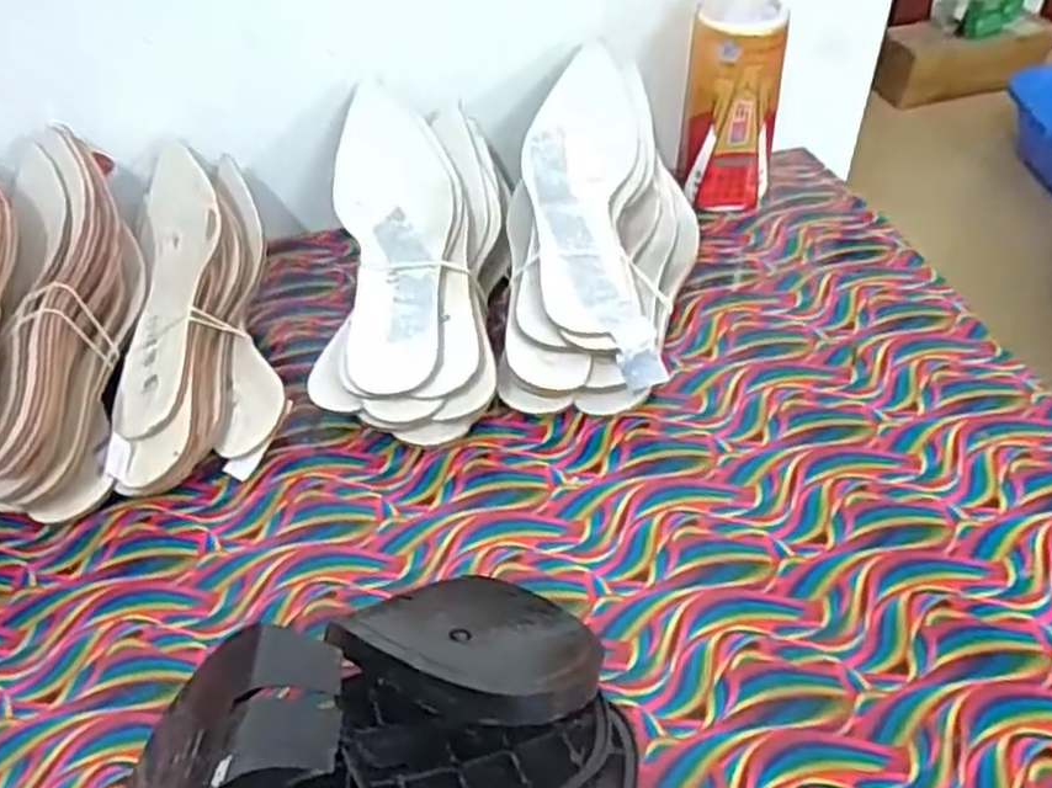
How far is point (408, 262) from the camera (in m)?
0.569
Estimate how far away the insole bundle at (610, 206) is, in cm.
61.4
